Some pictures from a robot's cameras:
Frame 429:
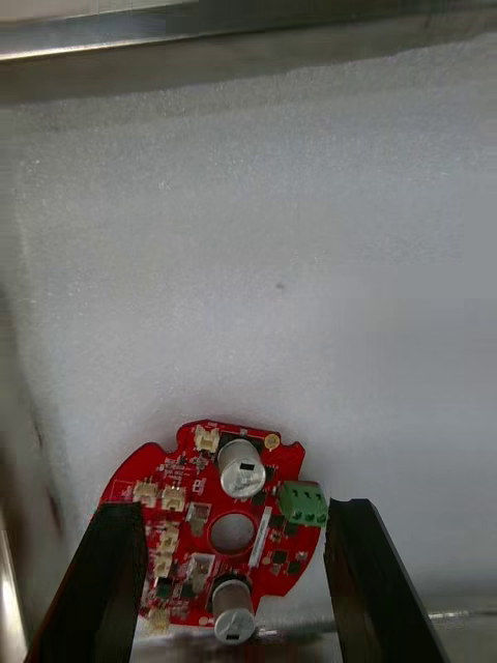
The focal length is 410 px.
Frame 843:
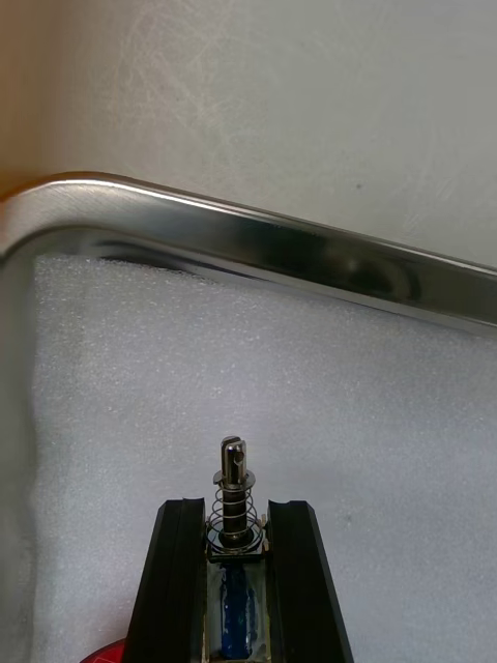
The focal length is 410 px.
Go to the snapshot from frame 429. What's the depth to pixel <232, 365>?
The camera sees pixel <232, 365> at a depth of 16.2 centimetres.
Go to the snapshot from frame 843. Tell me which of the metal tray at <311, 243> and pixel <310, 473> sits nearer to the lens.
Between the metal tray at <311, 243> and pixel <310, 473>, the one closer to the camera is the metal tray at <311, 243>.
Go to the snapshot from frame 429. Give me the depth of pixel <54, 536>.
Pixel <54, 536> has a depth from the camera of 16.9 centimetres.
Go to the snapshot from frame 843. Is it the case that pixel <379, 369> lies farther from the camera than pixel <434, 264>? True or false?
True.
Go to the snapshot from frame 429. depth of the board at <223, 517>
From the lens, the board at <223, 517> is about 16.2 centimetres away.
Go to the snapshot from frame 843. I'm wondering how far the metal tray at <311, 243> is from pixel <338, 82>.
The distance from pixel <338, 82> to the metal tray at <311, 243> is 5.0 centimetres.
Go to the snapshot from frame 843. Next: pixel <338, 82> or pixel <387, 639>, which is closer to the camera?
Of pixel <338, 82> and pixel <387, 639>, the camera is closer to pixel <338, 82>.
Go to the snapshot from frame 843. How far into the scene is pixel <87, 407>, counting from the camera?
The estimated depth of pixel <87, 407> from the camera is 13.0 centimetres.
